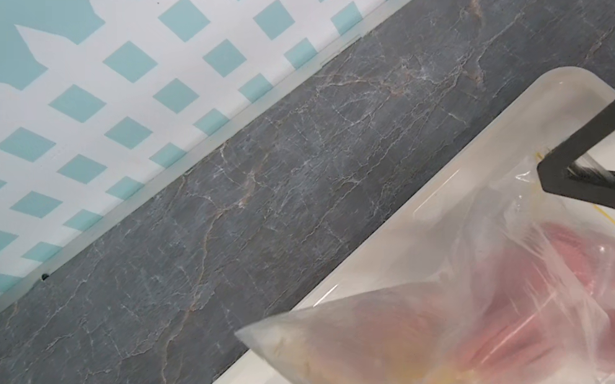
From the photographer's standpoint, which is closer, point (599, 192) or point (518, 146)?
point (599, 192)

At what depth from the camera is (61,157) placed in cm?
46.5

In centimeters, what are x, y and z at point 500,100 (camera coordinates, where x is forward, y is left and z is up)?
(32.1, -16.0, 7.2)

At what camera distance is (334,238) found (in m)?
0.358

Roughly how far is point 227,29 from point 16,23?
0.148 m

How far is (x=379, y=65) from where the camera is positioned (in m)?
0.393

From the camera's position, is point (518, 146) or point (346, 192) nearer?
point (518, 146)

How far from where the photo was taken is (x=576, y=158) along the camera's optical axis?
17.9 centimetres

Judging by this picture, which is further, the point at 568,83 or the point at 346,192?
the point at 346,192

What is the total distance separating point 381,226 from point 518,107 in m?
0.140

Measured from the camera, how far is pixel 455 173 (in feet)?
1.010

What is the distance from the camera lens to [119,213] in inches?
20.59

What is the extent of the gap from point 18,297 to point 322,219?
387mm

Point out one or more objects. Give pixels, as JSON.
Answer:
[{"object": "clear ziploc bag", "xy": [483, 344]}]

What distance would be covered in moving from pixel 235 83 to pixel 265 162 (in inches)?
3.76

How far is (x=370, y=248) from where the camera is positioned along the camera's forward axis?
31.6 cm

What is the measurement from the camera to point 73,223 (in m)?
0.531

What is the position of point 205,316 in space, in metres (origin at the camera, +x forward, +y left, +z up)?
(0.398, 0.084, -0.104)
